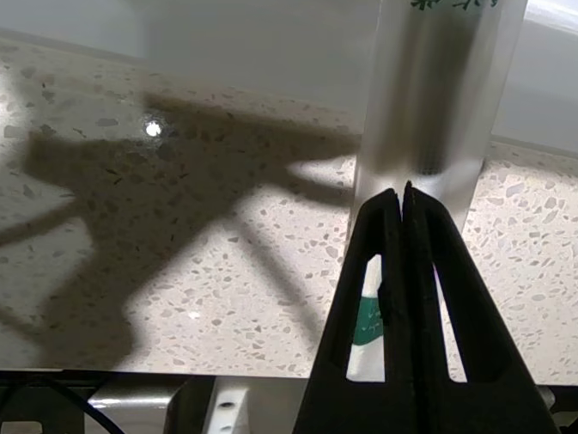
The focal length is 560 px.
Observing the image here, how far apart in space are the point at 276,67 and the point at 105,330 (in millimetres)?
110

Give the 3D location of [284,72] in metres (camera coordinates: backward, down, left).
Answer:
(-0.168, -0.043, 0.001)

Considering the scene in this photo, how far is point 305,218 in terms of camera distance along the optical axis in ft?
0.576

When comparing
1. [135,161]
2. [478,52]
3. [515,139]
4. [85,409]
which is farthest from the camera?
[85,409]

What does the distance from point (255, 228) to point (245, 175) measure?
0.021 m

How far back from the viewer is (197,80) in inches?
6.09

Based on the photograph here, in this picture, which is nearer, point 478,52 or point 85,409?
point 478,52

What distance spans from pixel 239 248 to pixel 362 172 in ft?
0.168

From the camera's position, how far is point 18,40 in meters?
0.146

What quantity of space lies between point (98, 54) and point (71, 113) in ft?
0.060

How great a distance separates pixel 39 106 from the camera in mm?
143

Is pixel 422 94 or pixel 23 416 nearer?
pixel 422 94

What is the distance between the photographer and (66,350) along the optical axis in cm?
21.0

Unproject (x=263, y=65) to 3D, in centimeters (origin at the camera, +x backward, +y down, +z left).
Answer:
(-16.8, -4.4, 0.7)

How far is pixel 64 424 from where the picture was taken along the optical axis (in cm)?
36.4

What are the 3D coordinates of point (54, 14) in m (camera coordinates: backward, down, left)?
(-0.161, -0.055, 0.063)

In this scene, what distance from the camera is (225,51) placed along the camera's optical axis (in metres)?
0.167

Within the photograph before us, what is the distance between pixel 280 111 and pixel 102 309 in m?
0.095

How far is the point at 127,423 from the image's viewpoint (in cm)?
36.6

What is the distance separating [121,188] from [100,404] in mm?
232

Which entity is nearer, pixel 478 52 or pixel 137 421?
pixel 478 52

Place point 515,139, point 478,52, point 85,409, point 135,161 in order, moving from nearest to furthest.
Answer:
1. point 478,52
2. point 135,161
3. point 515,139
4. point 85,409

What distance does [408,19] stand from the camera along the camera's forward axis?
0.404 ft
